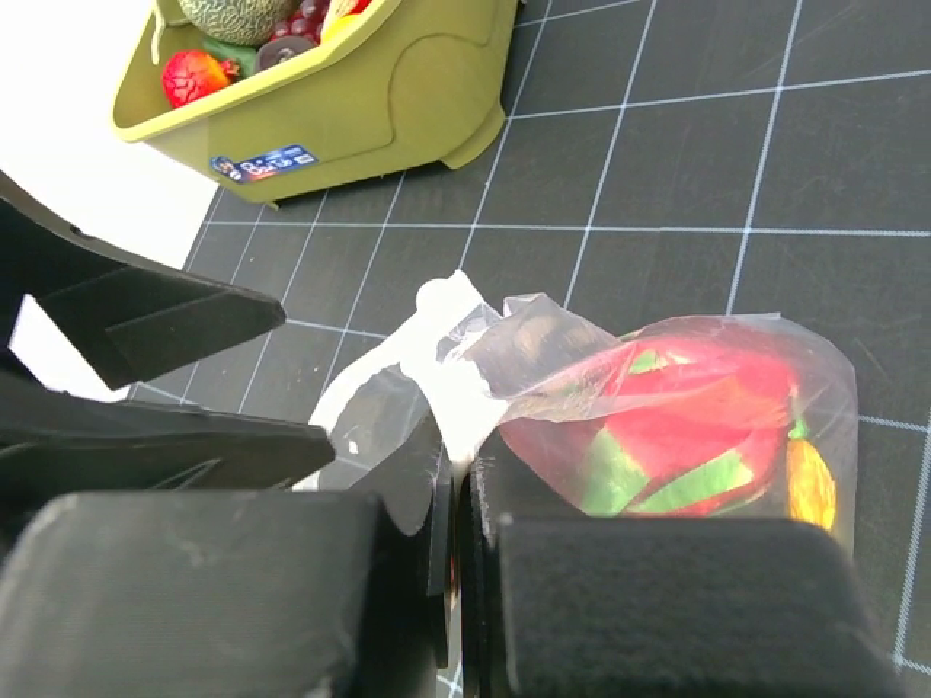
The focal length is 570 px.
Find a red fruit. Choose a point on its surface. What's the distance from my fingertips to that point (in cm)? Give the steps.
Where the fingertips would meet: pixel (457, 417), depth ≈ 14.9 cm
Red fruit: pixel (192, 76), depth ≈ 56.2 cm
Forward = object depth − fingertip depth = 56.2 − 14.9 = 41.3 cm
Right of the fingertips ≈ -27.1 cm
Down from the fingertips ≈ -28.9 cm
Total distance = √(forward² + right² + down²) = √(41.3² + (-27.1)² + (-28.9)²) = 57.2 cm
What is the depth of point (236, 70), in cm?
58.6
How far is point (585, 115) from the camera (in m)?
0.456
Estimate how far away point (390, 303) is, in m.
0.499
